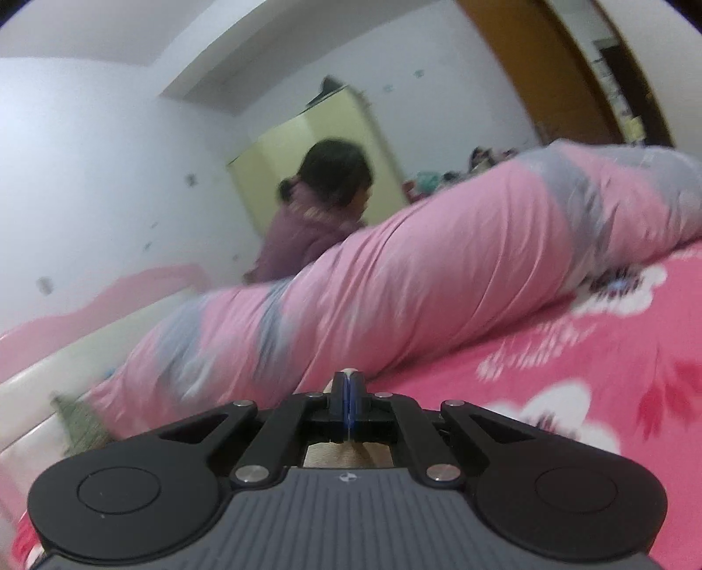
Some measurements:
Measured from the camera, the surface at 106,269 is 116 centimetres away.
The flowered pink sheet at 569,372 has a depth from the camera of 36 centimetres.
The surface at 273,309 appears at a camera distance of 60 centimetres.
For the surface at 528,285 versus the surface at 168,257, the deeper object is the surface at 168,257.
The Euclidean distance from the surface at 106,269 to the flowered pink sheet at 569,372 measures 162 centimetres.
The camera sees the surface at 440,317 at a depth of 53 centimetres.
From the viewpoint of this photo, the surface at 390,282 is 52 centimetres away.
